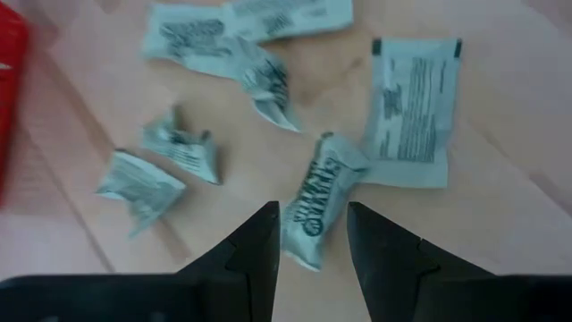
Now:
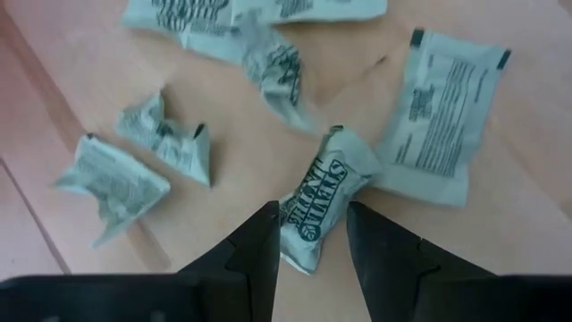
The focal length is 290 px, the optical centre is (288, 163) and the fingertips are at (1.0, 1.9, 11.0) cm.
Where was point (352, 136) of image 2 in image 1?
[341, 139]
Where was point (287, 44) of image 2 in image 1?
[271, 57]
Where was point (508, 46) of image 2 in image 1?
[459, 36]
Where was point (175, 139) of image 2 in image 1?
[186, 147]
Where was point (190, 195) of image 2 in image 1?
[203, 193]
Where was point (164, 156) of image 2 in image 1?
[179, 162]
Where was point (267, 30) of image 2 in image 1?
[254, 48]
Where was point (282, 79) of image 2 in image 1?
[270, 87]
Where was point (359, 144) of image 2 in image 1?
[348, 145]
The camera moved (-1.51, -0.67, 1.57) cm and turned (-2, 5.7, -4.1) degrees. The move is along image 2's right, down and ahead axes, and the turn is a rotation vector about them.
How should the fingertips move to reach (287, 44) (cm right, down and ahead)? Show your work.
Match in image 1: (271, 57)
Lens distortion: small
With the camera's turn undone = (271, 57) rotated by (2, -5.7, 4.1) degrees = (250, 42)
Disparity in x = 250 - 287 = -37 px
Pixels from centre = 250 - 288 = -38 px
Depth = (focal length * move right - pixels from centre * move ahead) / disparity = (290 * (-1.51) - (-38) * 1.57) / (-37) = (-437.9 - (-59.66)) / (-37) = -378.24 / (-37) = 10.2 cm
Right of the camera = (x - centre x) * depth / focal length = (287 - 288) * 10.2 / 290 = 0.0 cm
Down from the camera = (y - centre y) * depth / focal length = (44 - 163) * 10.2 / 290 = -4.2 cm
From the fingertips = (right, down, depth) - fingertips = (0.0, -4.2, 10.2) - (1.0, 1.9, 11.0) = (-1.0, -6.1, -0.8) cm
Between the fingers? no
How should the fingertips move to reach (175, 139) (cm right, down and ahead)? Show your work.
Match in image 1: (186, 147)
Lens distortion: small
With the camera's turn undone = (186, 147) rotated by (2, -5.7, 4.1) degrees = (154, 127)
Disparity in x = 154 - 175 = -21 px
Pixels from centre = 154 - 288 = -134 px
Depth = (focal length * move right - pixels from centre * move ahead) / disparity = (290 * (-1.51) - (-134) * 1.57) / (-21) = (-437.9 - (-210.38)) / (-21) = -227.52 / (-21) = 10.8 cm
Right of the camera = (x - centre x) * depth / focal length = (175 - 288) * 10.8 / 290 = -4.2 cm
Down from the camera = (y - centre y) * depth / focal length = (139 - 163) * 10.8 / 290 = -0.9 cm
From the fingertips = (right, down, depth) - fingertips = (-4.2, -0.9, 10.8) - (1.0, 1.9, 11.0) = (-5.2, -2.8, -0.2) cm
Between the fingers? no
